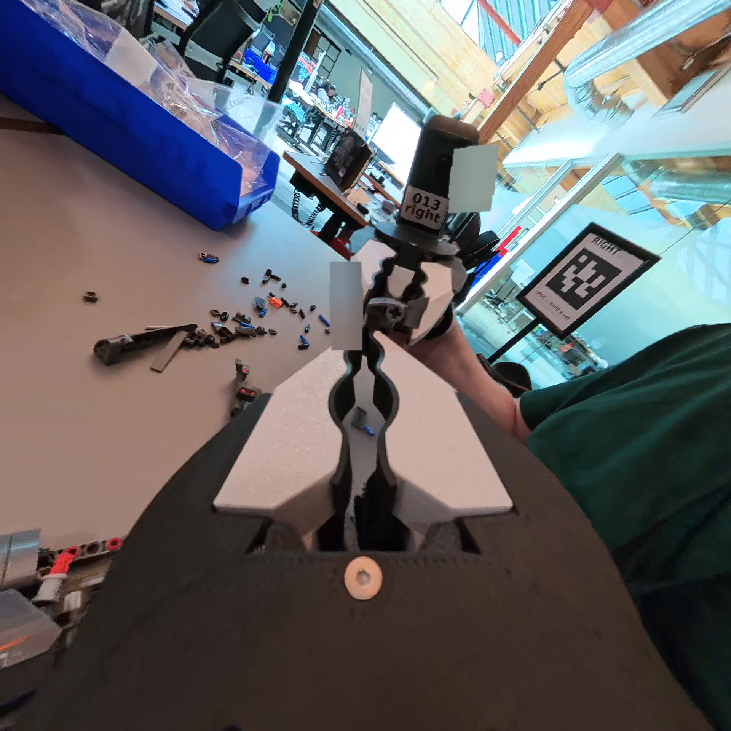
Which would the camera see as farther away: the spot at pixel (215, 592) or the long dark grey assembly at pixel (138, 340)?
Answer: the long dark grey assembly at pixel (138, 340)
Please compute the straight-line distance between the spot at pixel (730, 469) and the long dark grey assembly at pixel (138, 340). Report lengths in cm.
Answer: 42.7 cm
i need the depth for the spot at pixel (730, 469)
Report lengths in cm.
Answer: 19.9 cm
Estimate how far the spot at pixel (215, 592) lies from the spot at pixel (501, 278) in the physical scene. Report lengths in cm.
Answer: 485.7 cm
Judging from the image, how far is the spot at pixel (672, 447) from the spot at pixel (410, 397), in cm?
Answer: 26.3 cm
